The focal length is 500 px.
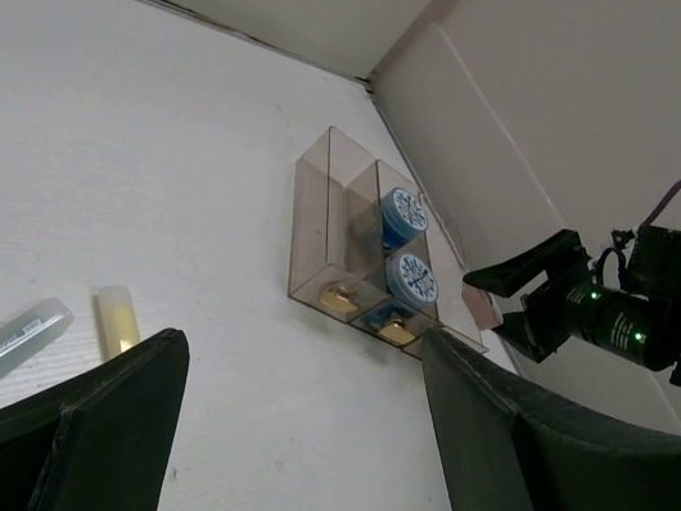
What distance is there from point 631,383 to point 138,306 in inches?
26.95

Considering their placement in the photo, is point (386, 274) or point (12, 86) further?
point (386, 274)

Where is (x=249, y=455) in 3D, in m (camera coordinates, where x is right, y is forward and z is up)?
(-0.070, 0.375, -0.153)

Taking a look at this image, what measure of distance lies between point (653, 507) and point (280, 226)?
0.511 m

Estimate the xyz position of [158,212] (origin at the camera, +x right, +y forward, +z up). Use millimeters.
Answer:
(-161, 442, 38)

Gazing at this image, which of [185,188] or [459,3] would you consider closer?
[185,188]

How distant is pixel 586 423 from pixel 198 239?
41.8cm

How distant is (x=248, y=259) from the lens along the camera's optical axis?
1.601ft

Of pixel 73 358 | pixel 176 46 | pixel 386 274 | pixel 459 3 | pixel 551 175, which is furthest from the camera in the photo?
pixel 459 3

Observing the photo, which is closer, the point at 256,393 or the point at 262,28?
the point at 256,393

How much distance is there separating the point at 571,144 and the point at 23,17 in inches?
27.97

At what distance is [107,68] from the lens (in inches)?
19.64

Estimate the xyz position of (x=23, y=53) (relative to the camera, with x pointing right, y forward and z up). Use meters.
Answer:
(-0.278, 0.438, 0.177)

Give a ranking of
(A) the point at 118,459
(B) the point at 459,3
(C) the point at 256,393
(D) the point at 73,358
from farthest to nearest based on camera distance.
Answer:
(B) the point at 459,3 > (C) the point at 256,393 > (D) the point at 73,358 > (A) the point at 118,459

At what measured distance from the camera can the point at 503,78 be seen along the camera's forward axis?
0.838m

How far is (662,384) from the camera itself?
0.699 metres

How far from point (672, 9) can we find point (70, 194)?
2.512 ft

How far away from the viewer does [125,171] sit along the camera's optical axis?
44.3 cm

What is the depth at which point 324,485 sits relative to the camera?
406 mm

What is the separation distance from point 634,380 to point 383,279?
45.3cm

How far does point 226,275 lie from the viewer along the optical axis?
0.458 m

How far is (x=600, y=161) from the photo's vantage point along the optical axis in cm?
74.6

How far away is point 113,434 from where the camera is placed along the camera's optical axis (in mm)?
95
